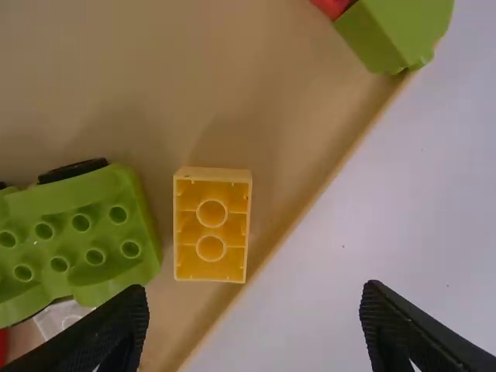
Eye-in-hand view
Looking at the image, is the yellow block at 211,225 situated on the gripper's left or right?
Left.
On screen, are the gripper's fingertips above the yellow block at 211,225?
No.
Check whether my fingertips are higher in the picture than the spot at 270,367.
Yes.
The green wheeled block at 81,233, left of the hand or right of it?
Left.
